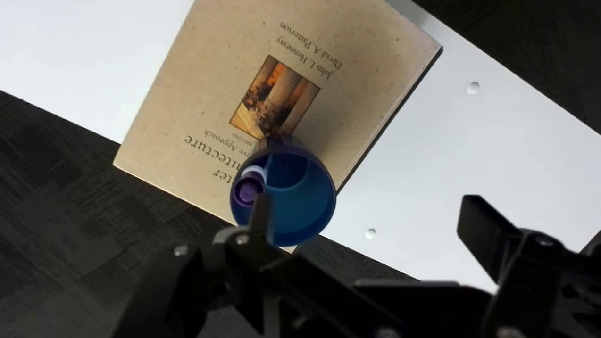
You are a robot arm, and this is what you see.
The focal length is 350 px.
- Give the depth of the spot at [313, 45] relative to the camera. Say it as you would aloud.
- Two hundred eighty-six millimetres.
- Give the depth of the spot at [289, 70] relative to the camera. Say it as you would aloud.
- Two hundred ninety-two millimetres.
- Give the depth of the spot at [371, 115] relative to the camera. Say it as you would aloud.
- Three hundred eleven millimetres.
